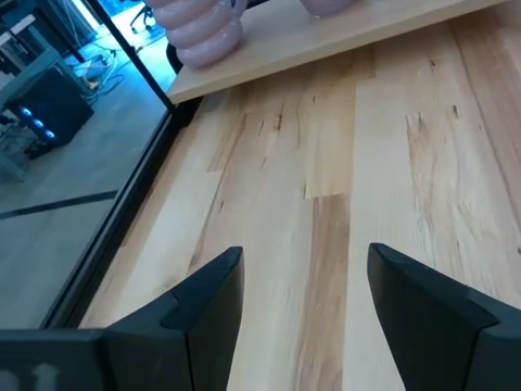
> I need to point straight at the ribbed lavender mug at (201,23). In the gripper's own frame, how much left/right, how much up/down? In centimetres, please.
It's 9.0 centimetres to the left and 10.7 centimetres up.
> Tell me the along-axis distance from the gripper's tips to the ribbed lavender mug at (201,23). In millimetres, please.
About 335 millimetres.
